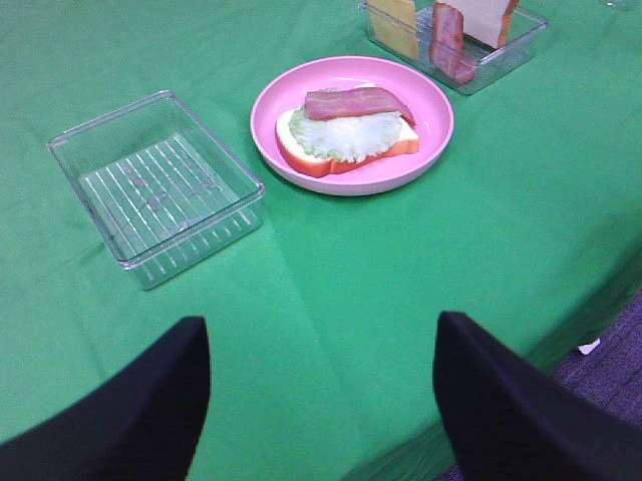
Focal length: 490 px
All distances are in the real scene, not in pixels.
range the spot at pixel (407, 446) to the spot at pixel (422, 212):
207 mm
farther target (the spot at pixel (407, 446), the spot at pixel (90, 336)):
the spot at pixel (90, 336)
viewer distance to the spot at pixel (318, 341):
385 mm
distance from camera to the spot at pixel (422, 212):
466 mm
